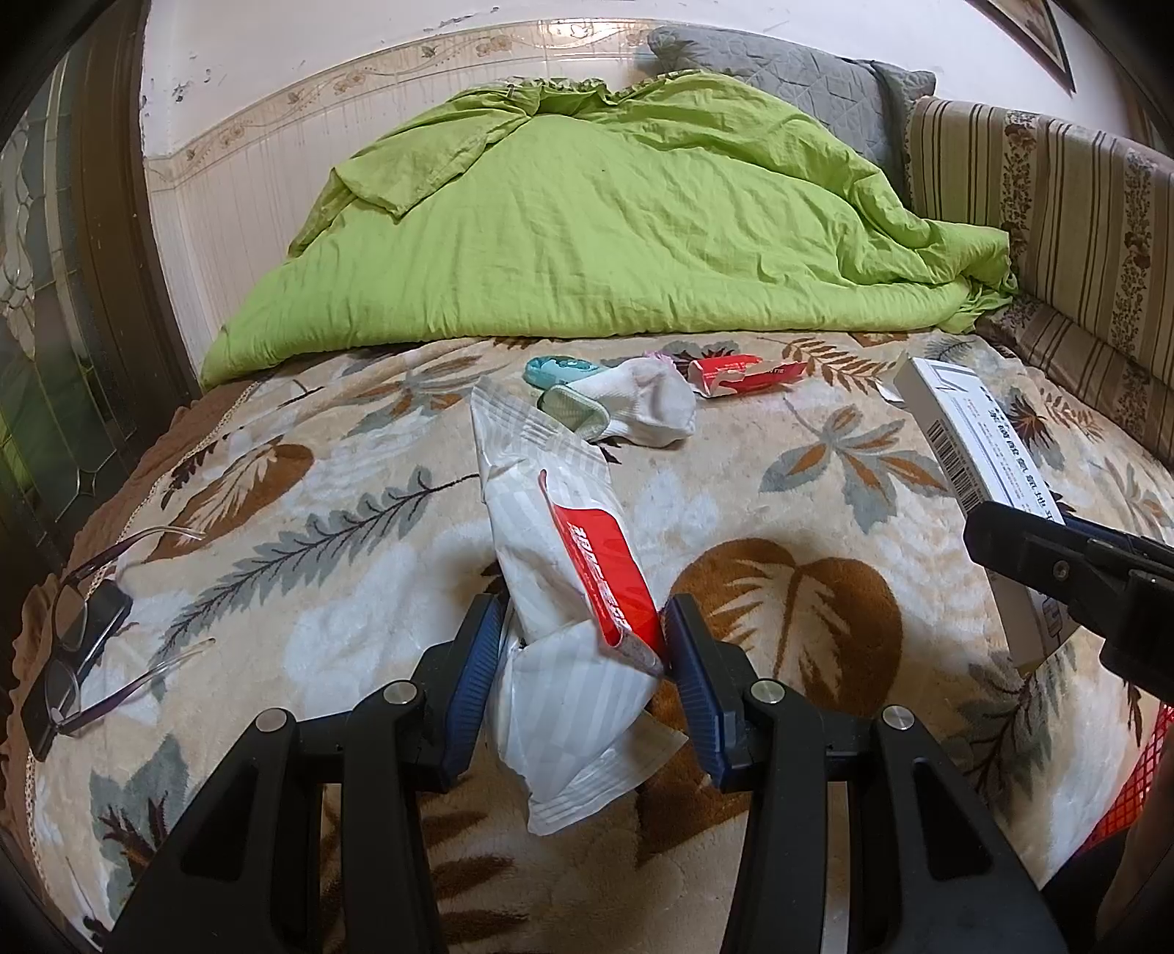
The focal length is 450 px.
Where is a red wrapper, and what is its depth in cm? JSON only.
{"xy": [742, 373], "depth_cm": 32.3}
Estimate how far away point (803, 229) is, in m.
0.545
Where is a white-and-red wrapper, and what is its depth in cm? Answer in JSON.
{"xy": [566, 558], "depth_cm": 10.4}
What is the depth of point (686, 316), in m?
0.476
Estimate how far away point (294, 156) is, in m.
0.594
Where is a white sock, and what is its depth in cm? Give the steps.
Pixel: (646, 404)
Opposite edges: (542, 396), (695, 404)
Span in pixels = sqrt((695 - 542)^2 + (404 - 396)^2) = 153 px
Actual span: about 10.4 cm
Depth = focal length * actual span / span in pixels = 450 * 10.4 / 153 = 30.6 cm
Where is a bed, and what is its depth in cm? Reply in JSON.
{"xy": [309, 514], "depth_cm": 26.1}
